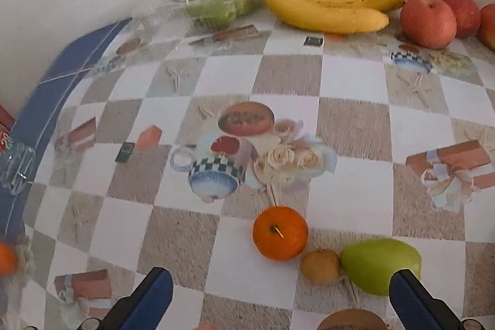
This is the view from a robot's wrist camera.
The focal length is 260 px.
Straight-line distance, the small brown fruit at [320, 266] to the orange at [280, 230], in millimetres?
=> 34
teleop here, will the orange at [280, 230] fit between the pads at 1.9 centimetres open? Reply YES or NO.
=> NO
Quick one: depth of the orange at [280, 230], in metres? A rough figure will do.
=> 0.16
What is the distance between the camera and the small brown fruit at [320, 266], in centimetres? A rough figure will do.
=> 16
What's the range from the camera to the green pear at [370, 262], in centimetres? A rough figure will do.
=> 15
